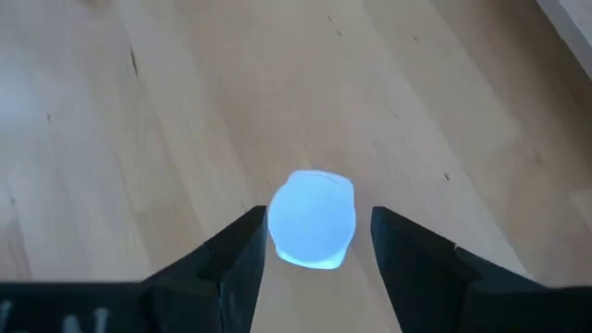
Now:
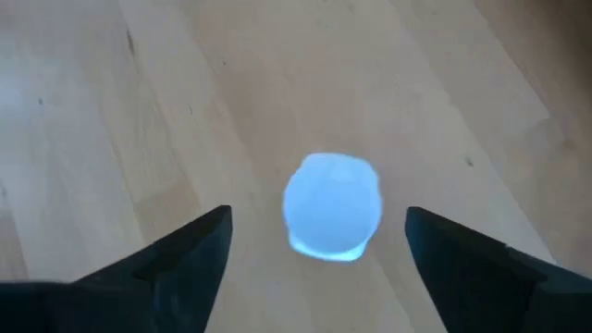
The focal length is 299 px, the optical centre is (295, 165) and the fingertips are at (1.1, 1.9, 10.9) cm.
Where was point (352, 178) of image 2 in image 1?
[331, 194]
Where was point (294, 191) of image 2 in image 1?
[279, 205]
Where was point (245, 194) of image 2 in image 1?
[238, 206]
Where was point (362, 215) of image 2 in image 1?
[338, 226]
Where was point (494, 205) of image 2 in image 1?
[469, 217]
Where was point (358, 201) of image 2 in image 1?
[335, 214]
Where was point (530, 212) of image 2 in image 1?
[503, 223]
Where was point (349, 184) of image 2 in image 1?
[328, 199]
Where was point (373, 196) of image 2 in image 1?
[349, 209]
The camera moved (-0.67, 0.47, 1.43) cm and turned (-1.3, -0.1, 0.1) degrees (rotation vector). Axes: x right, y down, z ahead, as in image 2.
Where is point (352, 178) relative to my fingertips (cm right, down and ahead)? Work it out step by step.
Match in image 1: (331, 194)
Lens distortion: small
With the camera's turn undone = (331, 194) rotated by (1.3, 0.1, -0.1) degrees = (332, 187)
Shift in x = 332 - 352 = -20 px
Pixels from centre = 332 - 295 = 37 px
Depth = (focal length × move right - pixels from centre × move ahead) / shift = (299 × (-0.67) - 37 × 1.43) / (-20) = (-200.33 - 52.91) / (-20) = -253.24 / (-20) = 12.7 cm
Right of the camera = (x - centre x) × depth / focal length = (352 - 295) × 12.7 / 299 = 2.4 cm
Down from the camera = (y - centre y) × depth / focal length = (178 - 165) × 12.7 / 299 = 0.6 cm
Offset = (right, down, depth) - fingertips = (2.4, 0.6, 12.7) - (1.1, 1.9, 10.9) = (1.3, -1.3, 1.8) cm
Between the fingers? no
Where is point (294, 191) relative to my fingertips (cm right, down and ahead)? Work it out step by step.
Match in image 1: (279, 205)
Lens distortion: small
With the camera's turn undone = (279, 205) rotated by (1.3, 0.1, -0.1) degrees = (280, 198)
Shift in x = 280 - 294 = -14 px
Pixels from centre = 280 - 295 = -15 px
Depth = (focal length × move right - pixels from centre × move ahead) / shift = (299 × (-0.67) - (-15) × 1.43) / (-14) = (-200.33 - (-21.45)) / (-14) = -178.88 / (-14) = 12.8 cm
Right of the camera = (x - centre x) × depth / focal length = (294 - 295) × 12.8 / 299 = 0.0 cm
Down from the camera = (y - centre y) × depth / focal length = (191 - 165) × 12.8 / 299 = 1.1 cm
Offset = (right, down, depth) - fingertips = (0.0, 1.1, 12.8) - (1.1, 1.9, 10.9) = (-1.1, -0.8, 1.9) cm
Between the fingers? no
